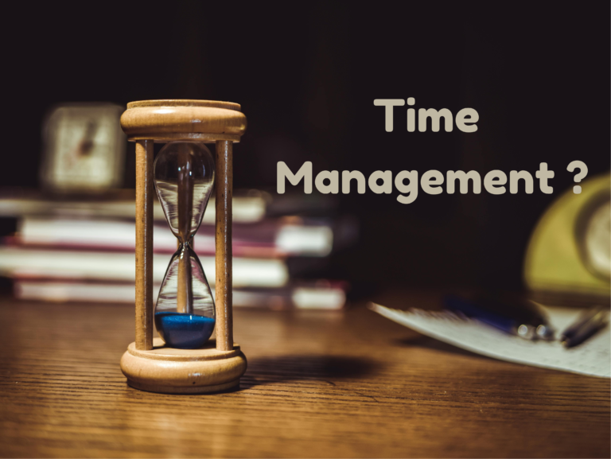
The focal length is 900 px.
I want to know how far the hourglass top cap is from the camera. Report lengths in cm. Round it. Say it as you would aloud.
Forty-three centimetres.

Actual length of the hourglass top cap, please. Report lengths in cm. Round it. Say it as you would aloud.
Six centimetres.

Length of the hourglass, in cm? Round it. Say it as you would aloud.
Fifteen centimetres.

